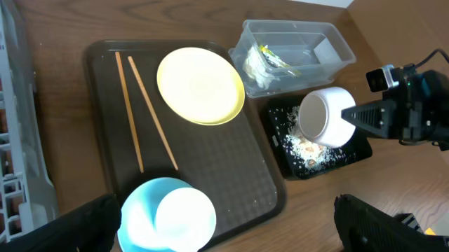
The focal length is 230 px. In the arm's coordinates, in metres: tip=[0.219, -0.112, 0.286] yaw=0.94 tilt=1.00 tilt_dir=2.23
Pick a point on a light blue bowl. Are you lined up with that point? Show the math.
Light blue bowl: pixel (136, 233)
Going straight down, the gripper lands at: (153, 230)
Error right in the picture ≈ -0.014 m
Error up in the picture ≈ 0.000 m
Picture right, in the arm's axes = (cos(yaw), sin(yaw)) = (cos(0.94), sin(0.94)) = (0.590, 0.808)
Picture up, in the arm's axes = (-sin(yaw), cos(yaw)) = (-0.808, 0.590)
Move = error right × picture right + error up × picture up = -0.014 × (0.590, 0.808) + 0.000 × (-0.808, 0.590) = (-0.008, -0.011) m
New position = tip + move = (0.219, -0.112) + (-0.008, -0.011) = (0.211, -0.123) m
Distance to move = √((-0.008)² + (-0.011)²) = 0.014 m
Lined up (within 0.02 m)? 0.014 < 0.02, so yes
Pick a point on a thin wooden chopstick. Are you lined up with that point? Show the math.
Thin wooden chopstick: pixel (130, 58)
Going straight down, the gripper lands at: (153, 230)
Error right in the picture ≈ -0.082 m
Error up in the picture ≈ 0.307 m
Picture right, in the arm's axes = (cos(yaw), sin(yaw)) = (cos(0.94), sin(0.94)) = (0.590, 0.808)
Picture up, in the arm's axes = (-sin(yaw), cos(yaw)) = (-0.808, 0.590)
Move = error right × picture right + error up × picture up = -0.082 × (0.590, 0.808) + 0.307 × (-0.808, 0.590) = (-0.296, 0.115) m
New position = tip + move = (0.219, -0.112) + (-0.296, 0.115) = (-0.077, 0.003) m
Distance to move = √((-0.296)² + 0.115²) = 0.318 m
Lined up (within 0.02 m)? 0.318 ≥ 0.02, so no
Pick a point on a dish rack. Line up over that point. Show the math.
Dish rack: pixel (29, 203)
Going straight down, the gripper lands at: (153, 230)
Error right in the picture ≈ -0.123 m
Error up in the picture ≈ 0.019 m
Picture right, in the arm's axes = (cos(yaw), sin(yaw)) = (cos(0.94), sin(0.94)) = (0.590, 0.808)
Picture up, in the arm's axes = (-sin(yaw), cos(yaw)) = (-0.808, 0.590)
Move = error right × picture right + error up × picture up = -0.123 × (0.590, 0.808) + 0.019 × (-0.808, 0.590) = (-0.088, -0.088) m
New position = tip + move = (0.219, -0.112) + (-0.088, -0.088) = (0.131, -0.200) m
Distance to move = √((-0.088)² + (-0.088)²) = 0.124 m
Lined up before moving (within 0.02 m)? 0.124 ≥ 0.02, so no
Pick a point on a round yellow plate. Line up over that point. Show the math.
Round yellow plate: pixel (200, 84)
Going straight down, the gripper lands at: (153, 230)
Error right in the picture ≈ 0.061 m
Error up in the picture ≈ 0.287 m
Picture right, in the arm's axes = (cos(yaw), sin(yaw)) = (cos(0.94), sin(0.94)) = (0.590, 0.808)
Picture up, in the arm's axes = (-sin(yaw), cos(yaw)) = (-0.808, 0.590)
Move = error right × picture right + error up × picture up = 0.061 × (0.590, 0.808) + 0.287 × (-0.808, 0.590) = (-0.196, 0.219) m
New position = tip + move = (0.219, -0.112) + (-0.196, 0.219) = (0.023, 0.107) m
Distance to move = √((-0.196)² + 0.219²) = 0.294 m
Lined up before moving (within 0.02 m)? 0.294 ≥ 0.02, so no
